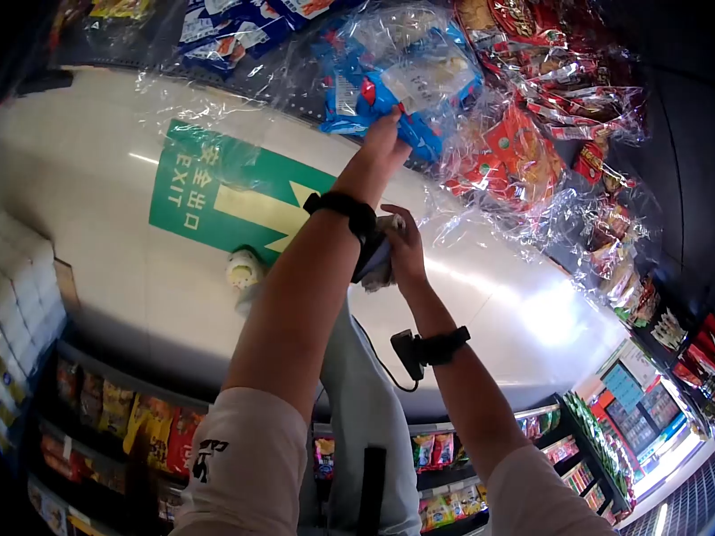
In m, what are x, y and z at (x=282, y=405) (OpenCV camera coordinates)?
(-0.050, 0.089, 0.159)

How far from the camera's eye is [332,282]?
249 mm

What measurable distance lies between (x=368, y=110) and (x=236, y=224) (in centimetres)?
49.7

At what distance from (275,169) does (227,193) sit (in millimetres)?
135

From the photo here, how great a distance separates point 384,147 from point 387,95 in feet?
0.32

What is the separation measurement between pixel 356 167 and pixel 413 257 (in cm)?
13.4

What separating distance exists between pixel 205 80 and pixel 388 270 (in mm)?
446

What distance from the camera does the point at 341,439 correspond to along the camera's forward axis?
392 mm

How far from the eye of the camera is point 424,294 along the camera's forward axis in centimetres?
35.0

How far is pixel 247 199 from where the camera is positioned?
2.013 feet

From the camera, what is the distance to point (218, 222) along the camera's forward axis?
666 mm

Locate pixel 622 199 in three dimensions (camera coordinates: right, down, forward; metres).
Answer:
(0.893, -0.233, 0.581)

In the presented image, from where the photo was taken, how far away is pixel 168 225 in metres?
0.62

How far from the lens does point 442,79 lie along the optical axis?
303 millimetres

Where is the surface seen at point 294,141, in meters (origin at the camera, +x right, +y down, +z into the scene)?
(-0.145, -0.283, 0.560)

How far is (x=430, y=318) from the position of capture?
1.127 ft

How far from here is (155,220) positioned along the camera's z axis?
0.60 meters
